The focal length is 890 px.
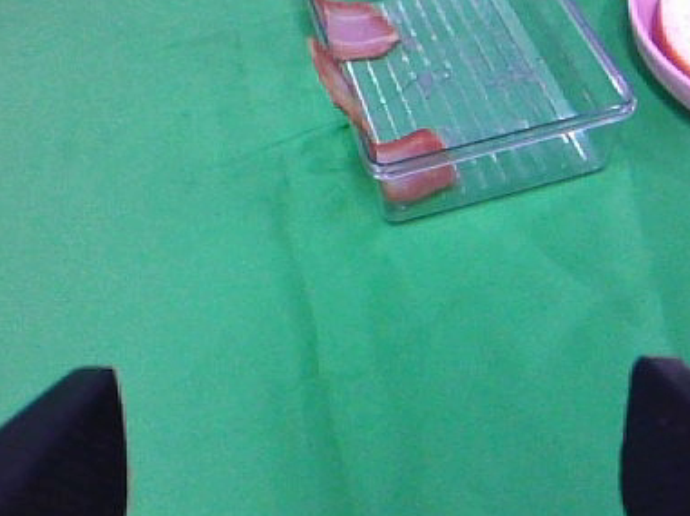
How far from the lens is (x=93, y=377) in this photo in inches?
4.48

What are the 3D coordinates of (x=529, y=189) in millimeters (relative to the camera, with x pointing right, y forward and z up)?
(95, 455, 35)

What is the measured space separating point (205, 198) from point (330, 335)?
11.0 cm

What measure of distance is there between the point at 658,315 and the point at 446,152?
0.121 metres

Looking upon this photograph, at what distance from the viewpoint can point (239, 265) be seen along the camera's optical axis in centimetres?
44.5

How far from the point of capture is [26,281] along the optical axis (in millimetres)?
452

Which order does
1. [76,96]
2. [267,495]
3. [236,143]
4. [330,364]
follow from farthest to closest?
[76,96] → [236,143] → [330,364] → [267,495]

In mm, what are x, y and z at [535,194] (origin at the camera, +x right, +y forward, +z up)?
(97, 453, 32)

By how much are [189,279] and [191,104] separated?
0.405 feet

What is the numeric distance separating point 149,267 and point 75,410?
0.352 m

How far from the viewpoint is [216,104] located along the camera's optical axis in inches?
20.19

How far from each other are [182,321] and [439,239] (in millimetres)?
130

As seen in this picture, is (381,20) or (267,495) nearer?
(267,495)

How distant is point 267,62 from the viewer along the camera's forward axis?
52.9 centimetres

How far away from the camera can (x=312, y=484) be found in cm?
37.8

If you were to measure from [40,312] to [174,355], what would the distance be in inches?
2.92

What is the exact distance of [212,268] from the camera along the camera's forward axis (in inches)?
17.53

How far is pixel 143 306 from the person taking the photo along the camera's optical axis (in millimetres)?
436

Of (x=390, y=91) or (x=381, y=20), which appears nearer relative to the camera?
(x=390, y=91)

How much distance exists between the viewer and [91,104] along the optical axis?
1.710ft

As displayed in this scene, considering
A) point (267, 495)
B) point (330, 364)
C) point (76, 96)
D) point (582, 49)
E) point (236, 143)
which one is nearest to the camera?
point (267, 495)

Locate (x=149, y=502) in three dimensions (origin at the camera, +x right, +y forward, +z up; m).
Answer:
(-0.080, 0.381, -0.100)

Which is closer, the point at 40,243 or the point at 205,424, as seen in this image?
the point at 205,424
